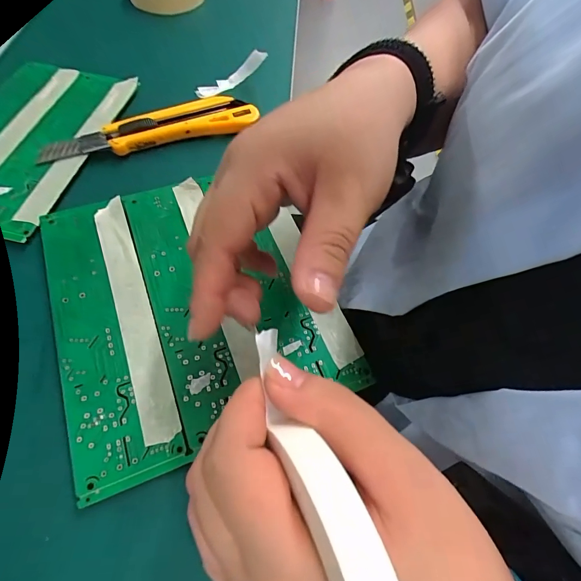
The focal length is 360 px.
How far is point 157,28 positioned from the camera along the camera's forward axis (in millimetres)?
464

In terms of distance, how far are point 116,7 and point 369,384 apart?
1.740ft

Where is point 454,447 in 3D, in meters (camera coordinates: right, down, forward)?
(0.066, 0.063, 0.143)

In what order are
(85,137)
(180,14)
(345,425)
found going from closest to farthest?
(345,425) → (85,137) → (180,14)

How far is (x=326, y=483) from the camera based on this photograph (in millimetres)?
95

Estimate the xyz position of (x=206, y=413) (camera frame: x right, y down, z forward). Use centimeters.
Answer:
(-4.8, 7.0, 20.4)

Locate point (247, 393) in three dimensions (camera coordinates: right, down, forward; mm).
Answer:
(-15, 36, 126)

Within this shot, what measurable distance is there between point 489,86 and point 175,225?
0.675ft

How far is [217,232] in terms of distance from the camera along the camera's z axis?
0.142 m

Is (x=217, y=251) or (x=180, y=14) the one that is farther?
(x=180, y=14)

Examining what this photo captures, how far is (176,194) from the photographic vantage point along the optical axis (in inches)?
10.83

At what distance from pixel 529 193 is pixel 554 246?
0.021 meters

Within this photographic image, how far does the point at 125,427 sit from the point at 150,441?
0.017 metres

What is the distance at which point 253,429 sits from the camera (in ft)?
0.371

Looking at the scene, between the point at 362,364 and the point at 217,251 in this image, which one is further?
the point at 362,364

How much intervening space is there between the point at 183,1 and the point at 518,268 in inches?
19.28

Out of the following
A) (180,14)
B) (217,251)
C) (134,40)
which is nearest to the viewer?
(217,251)

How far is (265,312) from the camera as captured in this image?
0.772ft

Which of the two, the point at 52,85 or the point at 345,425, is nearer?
the point at 345,425

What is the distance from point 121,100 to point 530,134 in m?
0.338

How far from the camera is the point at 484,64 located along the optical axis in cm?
16.8

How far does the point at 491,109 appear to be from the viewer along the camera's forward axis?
0.500ft

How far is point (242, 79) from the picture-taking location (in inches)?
14.31
